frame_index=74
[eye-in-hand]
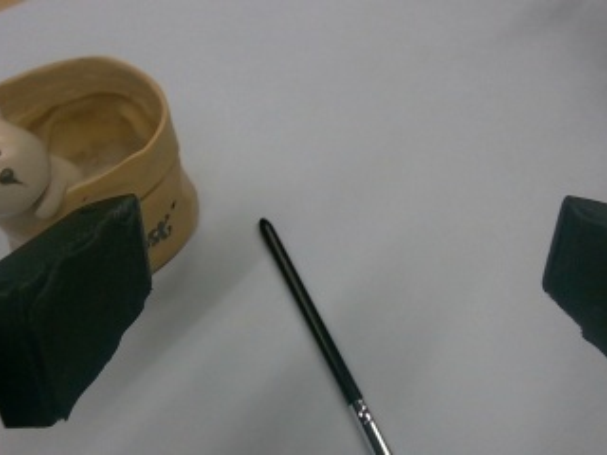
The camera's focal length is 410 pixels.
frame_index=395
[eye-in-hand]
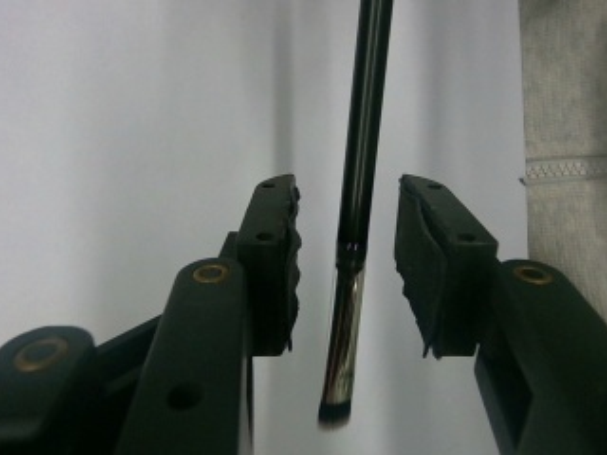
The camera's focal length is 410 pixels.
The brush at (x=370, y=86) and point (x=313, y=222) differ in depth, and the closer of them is the brush at (x=370, y=86).
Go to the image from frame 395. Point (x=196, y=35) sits 6.7 inches from the camera.
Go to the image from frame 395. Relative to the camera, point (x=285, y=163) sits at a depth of 6.6 inches.
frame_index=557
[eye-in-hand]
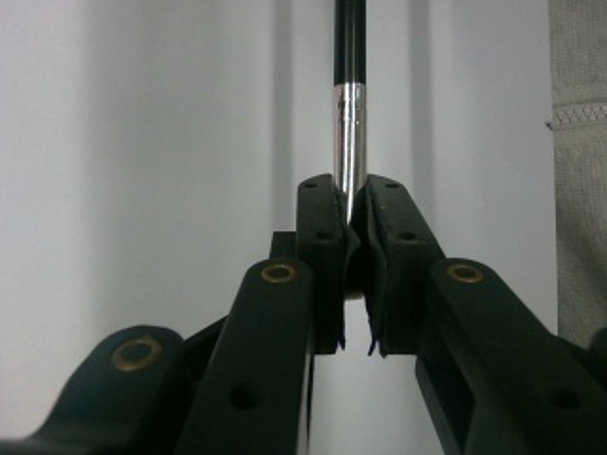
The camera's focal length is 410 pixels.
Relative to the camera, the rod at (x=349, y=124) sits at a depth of 3.7 inches.
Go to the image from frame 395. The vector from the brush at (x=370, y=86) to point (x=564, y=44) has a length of 5.7 inches.
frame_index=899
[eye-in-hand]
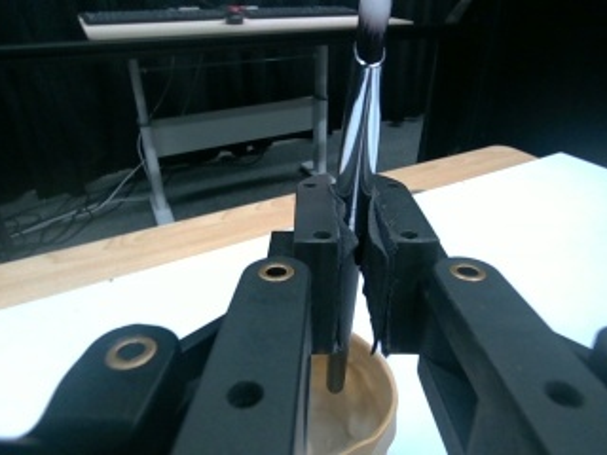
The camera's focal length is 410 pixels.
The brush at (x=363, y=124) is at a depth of 3.8 inches.
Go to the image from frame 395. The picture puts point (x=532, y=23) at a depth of 7.3 inches.
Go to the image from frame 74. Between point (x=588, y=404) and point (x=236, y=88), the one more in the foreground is point (x=588, y=404).
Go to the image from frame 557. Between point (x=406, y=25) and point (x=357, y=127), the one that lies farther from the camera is point (x=406, y=25).
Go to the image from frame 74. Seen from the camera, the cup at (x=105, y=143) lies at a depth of 8.0 inches.
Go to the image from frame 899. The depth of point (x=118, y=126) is 70.6 inches.
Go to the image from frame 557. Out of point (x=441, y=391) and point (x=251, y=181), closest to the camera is point (x=441, y=391).
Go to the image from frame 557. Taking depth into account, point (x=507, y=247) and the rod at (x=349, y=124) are 3.8 inches apart.
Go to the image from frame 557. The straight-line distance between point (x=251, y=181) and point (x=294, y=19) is 2.6 inches.
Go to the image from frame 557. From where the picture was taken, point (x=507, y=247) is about 6.1 inches away.
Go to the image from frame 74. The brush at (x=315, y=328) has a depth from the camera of 7.6 inches.
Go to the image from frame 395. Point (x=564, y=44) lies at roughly 7.0 inches from the camera.
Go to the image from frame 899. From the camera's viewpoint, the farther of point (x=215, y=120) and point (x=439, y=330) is point (x=215, y=120).
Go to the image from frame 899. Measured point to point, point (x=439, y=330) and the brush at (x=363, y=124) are 1.9 inches apart.
